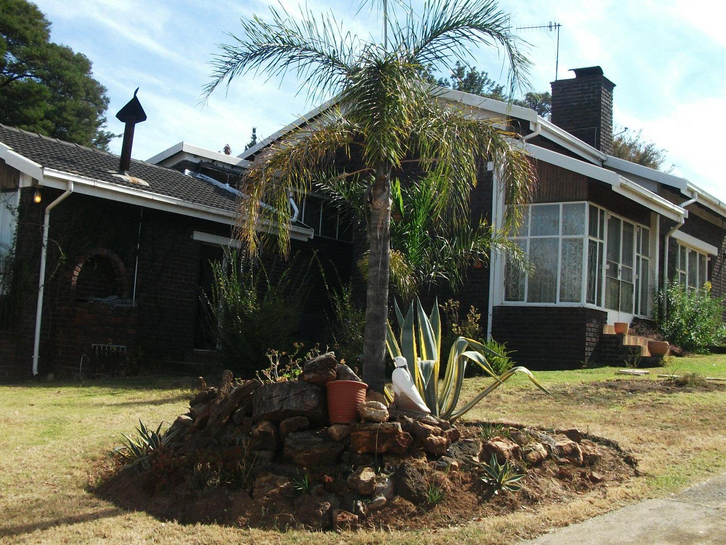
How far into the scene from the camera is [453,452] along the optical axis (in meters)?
6.16

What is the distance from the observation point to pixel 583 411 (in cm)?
900

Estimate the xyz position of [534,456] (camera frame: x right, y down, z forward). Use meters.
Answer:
(1.35, 1.45, 6.28)

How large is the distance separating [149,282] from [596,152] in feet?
31.1

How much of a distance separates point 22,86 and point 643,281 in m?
25.8

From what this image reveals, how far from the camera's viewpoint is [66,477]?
21.0 ft

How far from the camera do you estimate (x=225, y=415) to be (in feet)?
21.5

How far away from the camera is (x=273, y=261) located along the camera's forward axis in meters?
15.5

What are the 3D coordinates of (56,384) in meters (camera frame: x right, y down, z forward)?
(-4.42, 1.62, 11.17)

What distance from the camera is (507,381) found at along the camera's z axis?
11502mm

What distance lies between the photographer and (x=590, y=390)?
10518 millimetres

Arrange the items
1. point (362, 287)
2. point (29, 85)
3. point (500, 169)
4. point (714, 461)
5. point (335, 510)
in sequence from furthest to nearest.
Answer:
point (29, 85)
point (362, 287)
point (500, 169)
point (714, 461)
point (335, 510)

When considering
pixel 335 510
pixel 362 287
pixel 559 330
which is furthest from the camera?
pixel 362 287

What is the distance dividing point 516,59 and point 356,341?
538 centimetres

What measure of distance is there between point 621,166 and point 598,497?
39.8 ft

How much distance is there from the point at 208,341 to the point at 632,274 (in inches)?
331

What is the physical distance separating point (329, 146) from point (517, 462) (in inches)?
141

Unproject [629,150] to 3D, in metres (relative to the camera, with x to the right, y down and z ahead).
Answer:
(11.93, -5.45, 35.81)

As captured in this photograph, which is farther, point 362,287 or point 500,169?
point 362,287

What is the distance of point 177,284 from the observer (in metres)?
14.0

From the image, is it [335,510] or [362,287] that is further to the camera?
[362,287]

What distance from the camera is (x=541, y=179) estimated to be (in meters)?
14.1

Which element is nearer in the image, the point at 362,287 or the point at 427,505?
the point at 427,505
